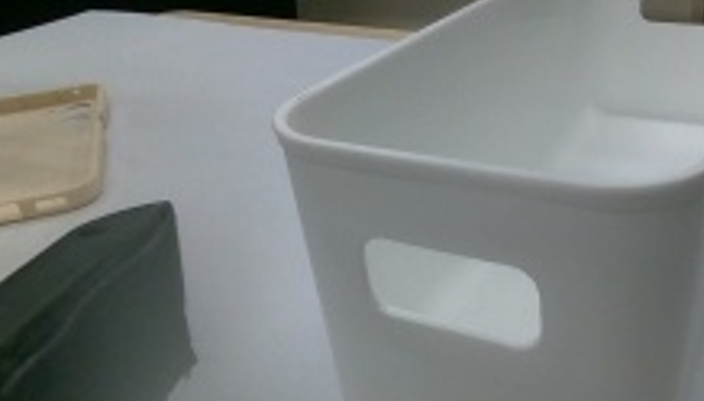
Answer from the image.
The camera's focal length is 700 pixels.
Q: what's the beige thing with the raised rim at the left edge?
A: Looks like a phone case
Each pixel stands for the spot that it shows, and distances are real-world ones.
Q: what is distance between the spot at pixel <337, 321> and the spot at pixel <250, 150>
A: about 23.4 cm
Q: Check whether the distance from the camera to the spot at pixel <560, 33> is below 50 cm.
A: yes
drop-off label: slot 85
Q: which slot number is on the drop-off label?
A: The drop-off label says slot 85.
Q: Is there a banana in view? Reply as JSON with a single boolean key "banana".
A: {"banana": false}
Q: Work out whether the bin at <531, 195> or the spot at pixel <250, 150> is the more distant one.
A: the spot at pixel <250, 150>
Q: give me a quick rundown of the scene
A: A white plastic bin with a cut-out handle hole fills the right side of a pale tabletop. On the left there's a dark grey-green fabric-looking item in front and a beige phone-case-like object behind it. The background past the table edge is mostly dark.
